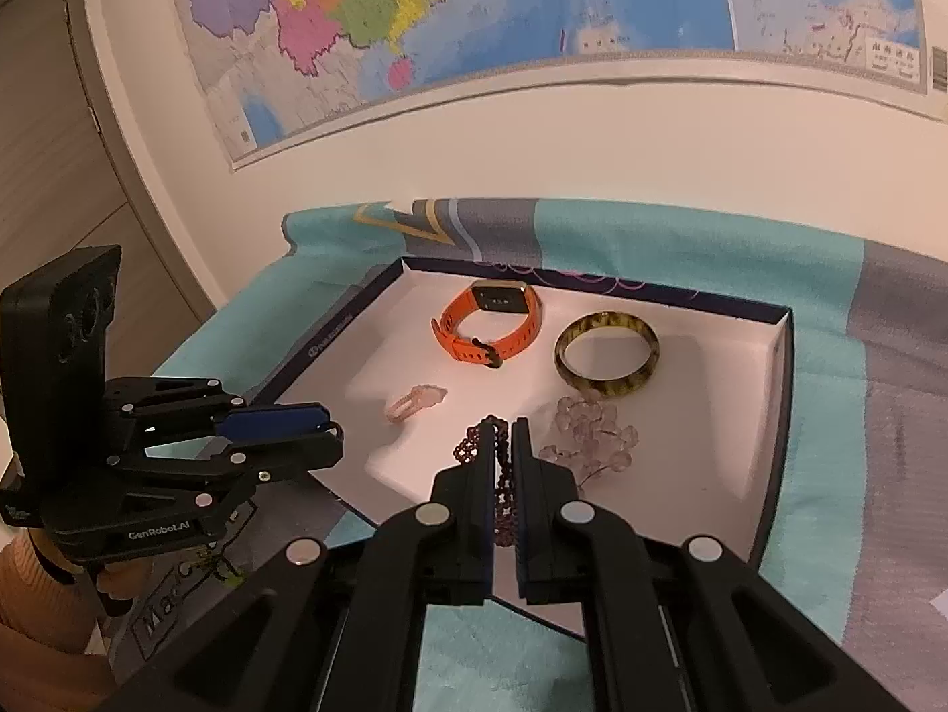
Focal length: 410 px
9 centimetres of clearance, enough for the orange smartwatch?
Yes.

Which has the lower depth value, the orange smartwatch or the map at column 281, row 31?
The orange smartwatch.

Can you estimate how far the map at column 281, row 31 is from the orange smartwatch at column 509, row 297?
42.2 centimetres.

